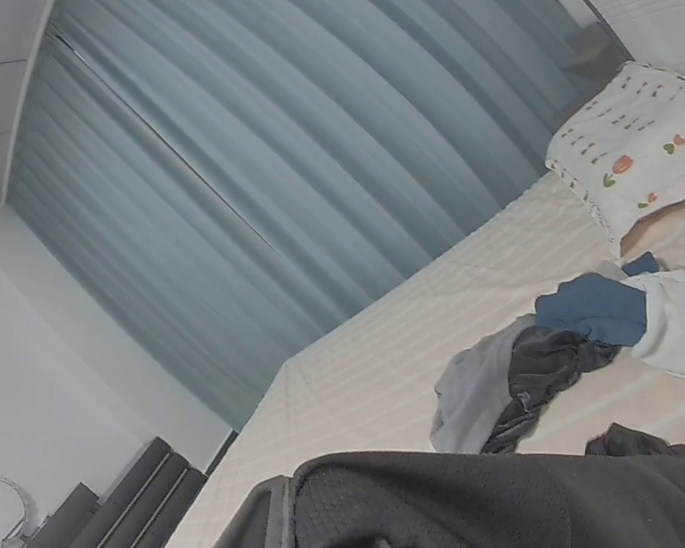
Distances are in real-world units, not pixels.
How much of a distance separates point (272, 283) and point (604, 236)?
1665 millimetres

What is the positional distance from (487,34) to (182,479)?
3.237m

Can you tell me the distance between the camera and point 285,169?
5.712ft

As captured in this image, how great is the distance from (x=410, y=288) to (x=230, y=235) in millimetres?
1091

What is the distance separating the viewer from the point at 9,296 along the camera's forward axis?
2.284 meters

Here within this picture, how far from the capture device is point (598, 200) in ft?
2.372

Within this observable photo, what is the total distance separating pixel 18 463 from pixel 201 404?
152.3cm

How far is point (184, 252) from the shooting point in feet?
7.042

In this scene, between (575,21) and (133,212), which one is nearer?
(575,21)

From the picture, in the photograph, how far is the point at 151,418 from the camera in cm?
251.8

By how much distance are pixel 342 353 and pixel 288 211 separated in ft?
2.634

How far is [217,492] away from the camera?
1.154 m

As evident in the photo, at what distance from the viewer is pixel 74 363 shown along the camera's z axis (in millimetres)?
2380

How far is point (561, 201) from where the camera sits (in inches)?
38.12

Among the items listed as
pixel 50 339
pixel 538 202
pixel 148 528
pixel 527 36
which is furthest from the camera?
pixel 50 339

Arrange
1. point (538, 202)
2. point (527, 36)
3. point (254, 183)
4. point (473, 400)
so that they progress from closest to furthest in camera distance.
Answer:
1. point (473, 400)
2. point (538, 202)
3. point (527, 36)
4. point (254, 183)

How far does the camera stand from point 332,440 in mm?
936

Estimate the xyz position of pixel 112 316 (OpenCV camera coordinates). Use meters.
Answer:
(-1.885, 0.343, 2.696)

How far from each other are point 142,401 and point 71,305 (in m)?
0.979

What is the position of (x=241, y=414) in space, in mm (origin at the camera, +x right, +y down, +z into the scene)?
(-788, 1118, 2775)

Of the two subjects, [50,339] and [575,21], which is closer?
[575,21]

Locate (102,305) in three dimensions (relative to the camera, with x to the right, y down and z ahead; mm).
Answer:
(-1972, 253, 2678)
